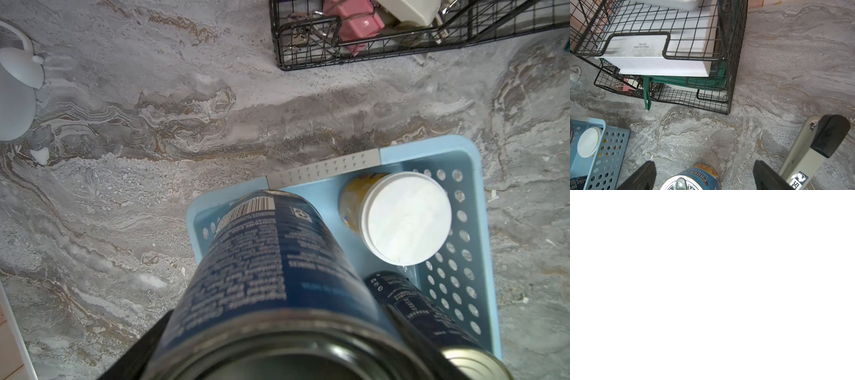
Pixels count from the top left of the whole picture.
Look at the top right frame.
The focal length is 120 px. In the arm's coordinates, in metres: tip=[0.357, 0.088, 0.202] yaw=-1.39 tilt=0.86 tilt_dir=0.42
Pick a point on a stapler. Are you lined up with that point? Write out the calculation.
Stapler: at (808, 159)
Where the gripper would land if lowered straight down: (728, 154)
Gap right in the image ~ 0.133 m
Gap up in the image ~ -0.002 m
Image right, in the arm's axes = (cos(yaw), sin(yaw)) = (cos(-1.39), sin(-1.39)) = (0.180, -0.984)
Image up, in the arm's axes = (-sin(yaw), cos(yaw)) = (0.984, 0.180)
Move = gap right * image right + gap up * image up = 0.133 * (0.180, -0.984) + (-0.002) * (0.984, 0.180) = (0.022, -0.131) m
Target = tip + move = (0.357, 0.088) + (0.022, -0.131) = (0.379, -0.043) m
Length of the move = sqrt(0.022**2 + (-0.131)**2) = 0.133 m
Lined up (within 0.02 m)? 0.133 >= 0.02, so no
